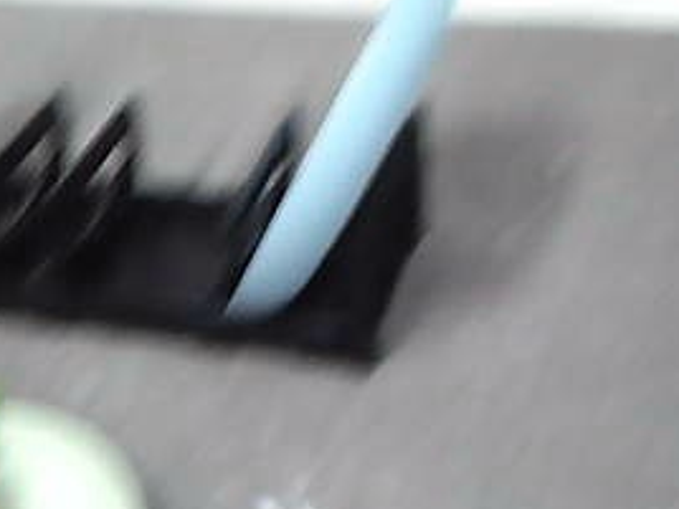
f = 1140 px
[request] Which has the lower depth value, pixel (148, 495) or pixel (437, 203)?
[reply] Pixel (148, 495) is in front.
[request] what is distance between pixel (487, 11) and pixel (312, 490)
Use cm.
[reply] Just about 47.0 centimetres.
[request] From where the camera sits, does pixel (487, 11) lie nearer than pixel (312, 490)?
[reply] No
[request] depth of pixel (639, 170)
Use cm.
[reply] Somewhere near 67.0 centimetres.
